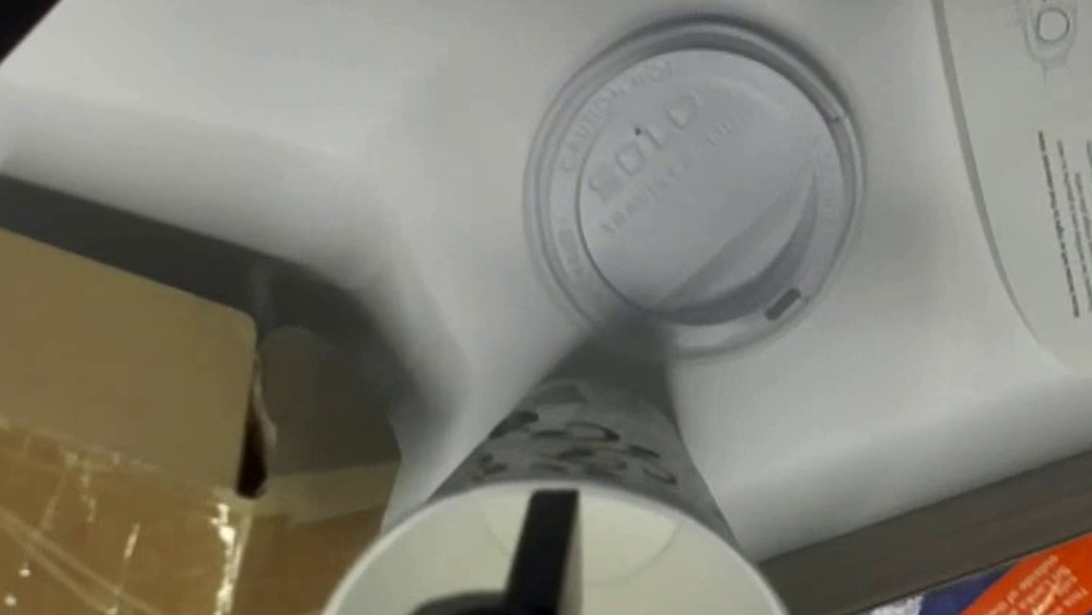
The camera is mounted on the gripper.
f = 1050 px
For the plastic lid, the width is 8.6 centimetres.
